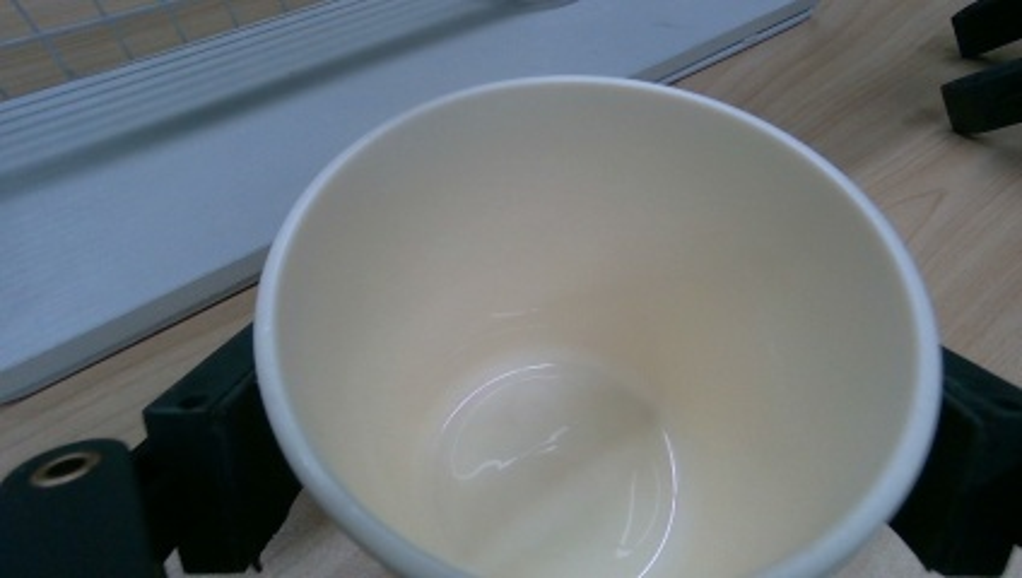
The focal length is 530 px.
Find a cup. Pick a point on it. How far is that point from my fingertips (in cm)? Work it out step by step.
Where the fingertips would meet: at (555, 324), depth ≈ 11.4 cm
Cup: at (603, 314), depth ≈ 12.3 cm
Ahead = object depth - fingertip depth = 12.3 - 11.4 = 0.9 cm
Right of the fingertips ≈ 1.2 cm
Down from the fingertips ≈ -0.2 cm
Straight-line distance = sqrt(ahead^2 + right^2 + down^2) = sqrt(0.9^2 + 1.2^2 + (-0.2)^2) = 1.5 cm
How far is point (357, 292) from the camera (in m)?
0.088
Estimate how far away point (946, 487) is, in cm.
6.4
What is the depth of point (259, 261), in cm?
17.3
